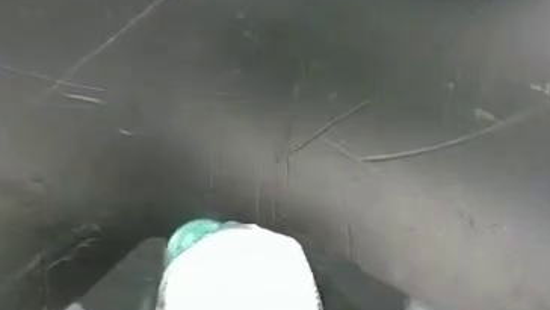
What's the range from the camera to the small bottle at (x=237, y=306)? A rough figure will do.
Maybe 77 mm.

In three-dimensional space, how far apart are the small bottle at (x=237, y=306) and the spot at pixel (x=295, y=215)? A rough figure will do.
~74 mm

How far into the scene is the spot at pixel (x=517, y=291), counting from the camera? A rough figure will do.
Around 162 mm.

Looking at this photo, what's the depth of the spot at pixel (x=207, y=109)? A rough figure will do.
Its depth is about 146 mm.

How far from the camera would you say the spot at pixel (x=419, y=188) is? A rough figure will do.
Approximately 157 mm.

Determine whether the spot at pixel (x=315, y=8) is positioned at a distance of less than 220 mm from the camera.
yes

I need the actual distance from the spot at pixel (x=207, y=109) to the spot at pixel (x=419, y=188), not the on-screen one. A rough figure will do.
Approximately 68 mm.

